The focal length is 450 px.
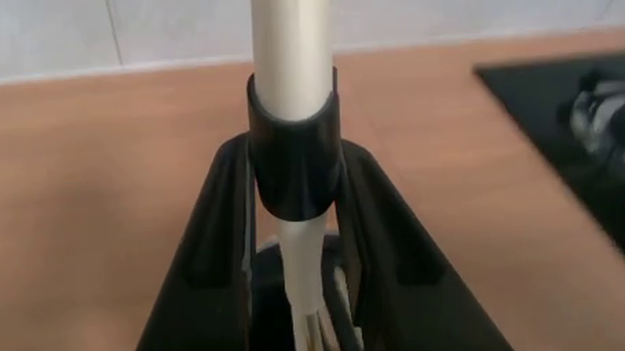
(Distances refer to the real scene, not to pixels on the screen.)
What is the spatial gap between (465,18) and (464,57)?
0.085 metres

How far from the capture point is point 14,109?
53.2 centimetres

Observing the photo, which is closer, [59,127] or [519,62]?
[59,127]

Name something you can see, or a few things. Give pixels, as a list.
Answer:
- knife (291,15)

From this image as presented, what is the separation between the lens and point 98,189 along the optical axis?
19.00 inches

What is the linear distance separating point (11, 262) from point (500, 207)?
1.638 ft

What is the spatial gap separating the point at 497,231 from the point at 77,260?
418 millimetres

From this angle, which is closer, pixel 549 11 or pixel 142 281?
pixel 142 281

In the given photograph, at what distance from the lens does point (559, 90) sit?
0.629m

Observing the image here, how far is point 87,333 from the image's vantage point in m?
0.385

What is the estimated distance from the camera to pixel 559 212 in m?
0.475

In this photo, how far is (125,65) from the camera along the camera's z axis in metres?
0.618

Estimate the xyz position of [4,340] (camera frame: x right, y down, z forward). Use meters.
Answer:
(-0.272, 0.147, 0.365)

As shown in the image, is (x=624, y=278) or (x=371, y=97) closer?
(x=624, y=278)

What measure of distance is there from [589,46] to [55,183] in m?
0.803

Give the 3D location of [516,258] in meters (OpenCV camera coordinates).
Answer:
(0.187, 0.076, 0.431)

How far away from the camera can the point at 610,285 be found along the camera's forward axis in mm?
407

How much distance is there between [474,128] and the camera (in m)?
0.576
